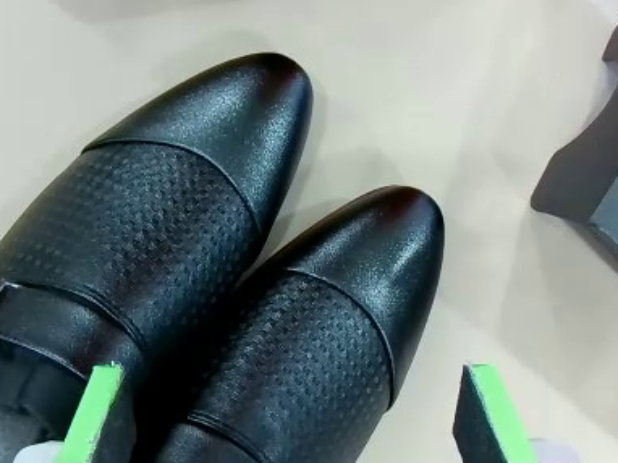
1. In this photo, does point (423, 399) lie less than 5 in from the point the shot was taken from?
no
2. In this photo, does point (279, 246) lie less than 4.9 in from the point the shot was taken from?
no
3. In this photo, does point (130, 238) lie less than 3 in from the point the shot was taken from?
no
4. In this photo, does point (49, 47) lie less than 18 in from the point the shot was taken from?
yes
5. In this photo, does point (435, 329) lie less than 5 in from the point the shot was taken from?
no
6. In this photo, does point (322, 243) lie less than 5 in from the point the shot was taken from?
no
